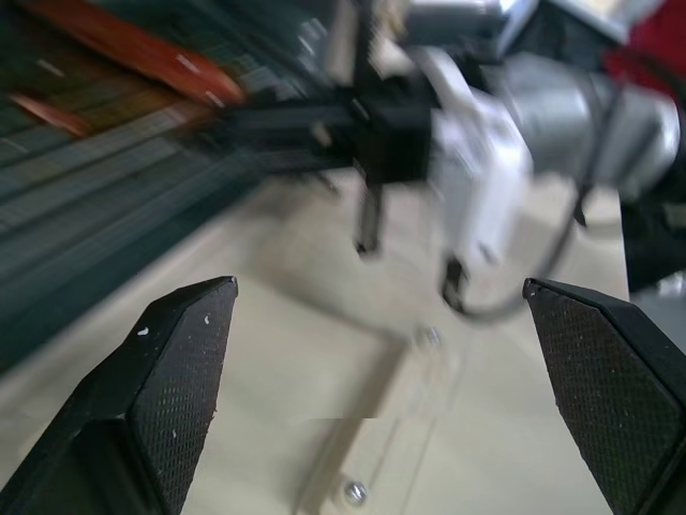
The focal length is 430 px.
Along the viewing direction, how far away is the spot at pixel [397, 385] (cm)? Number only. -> 24.8
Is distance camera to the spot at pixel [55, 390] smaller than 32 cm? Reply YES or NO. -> YES
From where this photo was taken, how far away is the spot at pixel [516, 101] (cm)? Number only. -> 19.7
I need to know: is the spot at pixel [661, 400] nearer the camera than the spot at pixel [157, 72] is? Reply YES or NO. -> YES
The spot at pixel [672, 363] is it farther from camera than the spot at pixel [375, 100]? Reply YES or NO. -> NO
